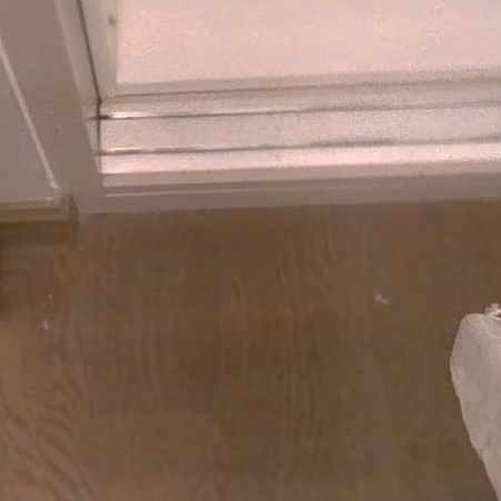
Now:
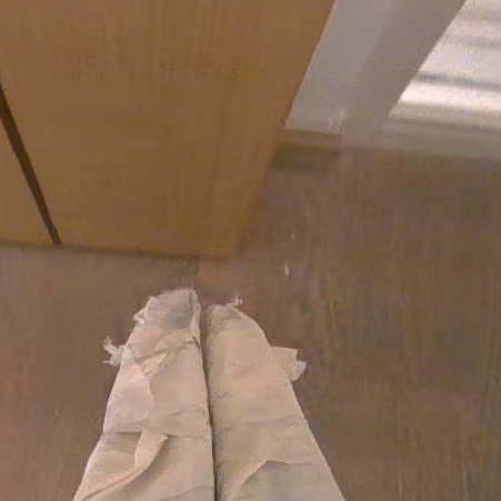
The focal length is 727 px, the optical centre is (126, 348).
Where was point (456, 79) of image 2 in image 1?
[154, 150]
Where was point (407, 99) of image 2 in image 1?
[114, 171]
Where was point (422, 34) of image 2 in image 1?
[71, 125]
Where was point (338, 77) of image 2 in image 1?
[31, 165]
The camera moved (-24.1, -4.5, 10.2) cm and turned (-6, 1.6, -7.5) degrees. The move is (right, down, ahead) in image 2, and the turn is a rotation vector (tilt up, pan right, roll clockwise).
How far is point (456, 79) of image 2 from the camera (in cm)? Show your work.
In image 1: (154, 150)
Lens distortion: small
With the camera's turn undone = (154, 150) rotated by (6, -1.6, 7.5) degrees = (166, 70)
Disparity in x = 166 - 456 = -290 px
Pixels from centre = 166 - 126 = 40 px
Depth = (focal length * move right - pixels from centre * move ahead) / disparity = (727 * (-24.1) - 40 * 10.2) / (-290) = (-17520.7 - 408) / (-290) = -17928.7 / (-290) = 61.8 cm
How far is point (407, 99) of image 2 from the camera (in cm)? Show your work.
In image 1: (114, 171)
Lens distortion: small
With the camera's turn undone = (114, 171) rotated by (6, -1.6, 7.5) degrees = (122, 87)
Disparity in x = 122 - 407 = -285 px
Pixels from centre = 122 - 126 = -4 px
Depth = (focal length * move right - pixels from centre * move ahead) / disparity = (727 * (-24.1) - (-4) * 10.2) / (-285) = (-17520.7 - (-40.8)) / (-285) = -17479.9 / (-285) = 61.3 cm
